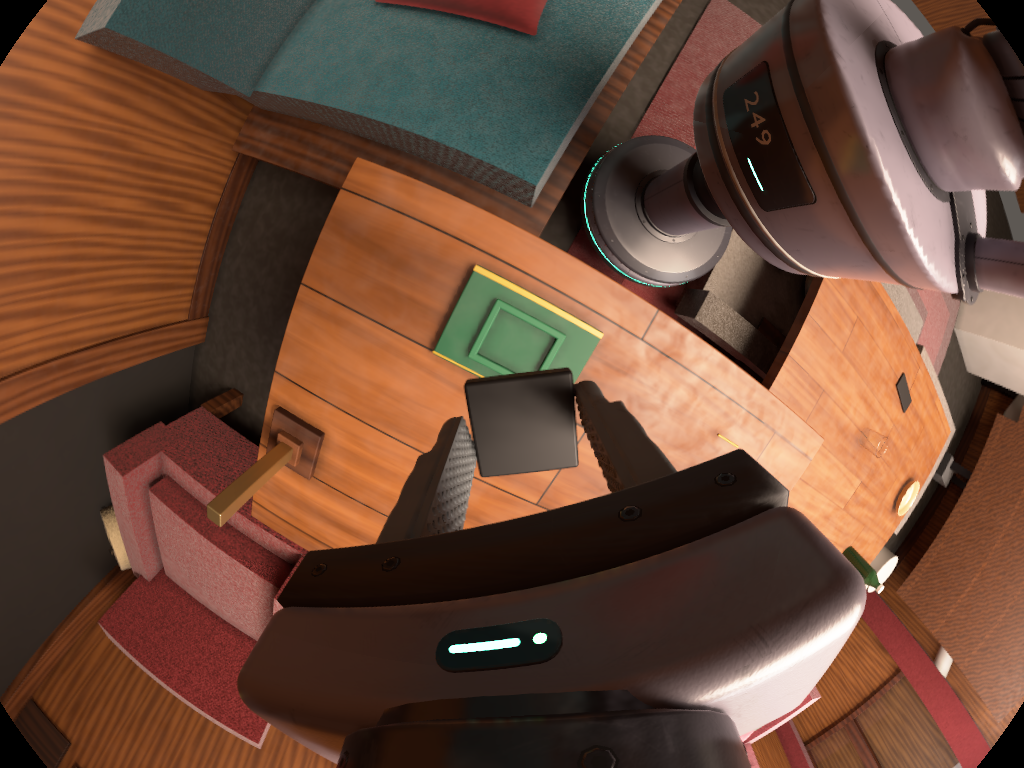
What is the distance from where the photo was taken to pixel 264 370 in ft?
3.956

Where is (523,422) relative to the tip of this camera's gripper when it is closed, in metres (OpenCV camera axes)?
(0.000, 0.000, -0.010)

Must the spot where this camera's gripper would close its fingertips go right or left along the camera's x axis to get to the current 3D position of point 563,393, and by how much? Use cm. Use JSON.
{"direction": "right", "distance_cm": 1.8}

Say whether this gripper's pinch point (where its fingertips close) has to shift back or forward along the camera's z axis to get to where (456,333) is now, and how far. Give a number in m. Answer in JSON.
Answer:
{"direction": "forward", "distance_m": 0.187}

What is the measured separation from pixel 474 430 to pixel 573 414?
0.160ft

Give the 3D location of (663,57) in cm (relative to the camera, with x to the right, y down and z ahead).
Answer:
(54.9, -118.2, 85.4)

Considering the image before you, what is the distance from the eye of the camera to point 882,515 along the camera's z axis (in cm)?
88.8

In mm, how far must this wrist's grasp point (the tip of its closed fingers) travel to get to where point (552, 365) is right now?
203

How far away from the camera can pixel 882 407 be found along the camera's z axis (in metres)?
0.746

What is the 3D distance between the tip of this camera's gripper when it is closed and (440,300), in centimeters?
23.2

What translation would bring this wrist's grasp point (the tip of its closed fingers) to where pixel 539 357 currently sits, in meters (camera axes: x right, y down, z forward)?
(0.023, -0.047, 0.193)

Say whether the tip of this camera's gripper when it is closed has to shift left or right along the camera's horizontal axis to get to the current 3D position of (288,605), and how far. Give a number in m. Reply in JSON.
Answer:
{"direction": "left", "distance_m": 0.057}

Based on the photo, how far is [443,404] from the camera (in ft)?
1.334

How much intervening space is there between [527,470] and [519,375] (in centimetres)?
5.0

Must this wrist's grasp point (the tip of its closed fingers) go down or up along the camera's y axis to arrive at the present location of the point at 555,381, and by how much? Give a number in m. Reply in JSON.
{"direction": "up", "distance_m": 0.020}

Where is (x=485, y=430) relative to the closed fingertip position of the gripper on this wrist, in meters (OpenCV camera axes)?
(-0.019, 0.004, -0.009)

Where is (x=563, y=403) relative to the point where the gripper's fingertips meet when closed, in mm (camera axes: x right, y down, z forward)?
(19, -10, -13)

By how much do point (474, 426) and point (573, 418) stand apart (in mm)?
48

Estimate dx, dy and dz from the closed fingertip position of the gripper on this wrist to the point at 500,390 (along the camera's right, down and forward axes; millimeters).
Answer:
(-11, -16, -15)

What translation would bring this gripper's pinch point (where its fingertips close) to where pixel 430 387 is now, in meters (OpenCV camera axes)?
(-0.097, -0.015, 0.216)
